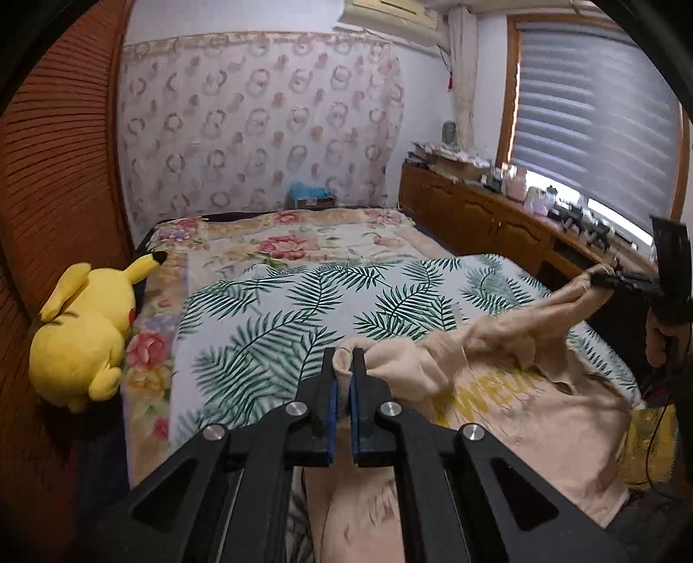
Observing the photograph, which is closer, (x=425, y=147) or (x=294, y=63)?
(x=294, y=63)

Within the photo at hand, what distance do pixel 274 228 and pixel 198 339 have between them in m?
1.053

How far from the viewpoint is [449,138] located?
2065 millimetres

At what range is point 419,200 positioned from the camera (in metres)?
2.114

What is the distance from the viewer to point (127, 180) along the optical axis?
54.38 inches

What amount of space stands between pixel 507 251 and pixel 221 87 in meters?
2.213

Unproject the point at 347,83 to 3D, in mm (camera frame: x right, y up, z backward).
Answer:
(25, 1598, -1633)

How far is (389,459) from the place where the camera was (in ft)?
0.205

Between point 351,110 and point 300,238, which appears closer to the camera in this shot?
point 300,238

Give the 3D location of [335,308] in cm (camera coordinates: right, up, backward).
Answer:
(-1.2, -2.8, -36.7)

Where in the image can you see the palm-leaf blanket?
[277,329]

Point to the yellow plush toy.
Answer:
(82, 334)

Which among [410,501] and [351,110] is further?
[351,110]

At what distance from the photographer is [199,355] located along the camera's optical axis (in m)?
0.272

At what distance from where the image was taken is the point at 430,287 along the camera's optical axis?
0.433 m

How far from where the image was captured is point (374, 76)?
1648 mm

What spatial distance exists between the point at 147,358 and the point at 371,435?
62.4cm

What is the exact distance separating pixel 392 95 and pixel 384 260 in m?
1.677

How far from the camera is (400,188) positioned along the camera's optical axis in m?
2.329
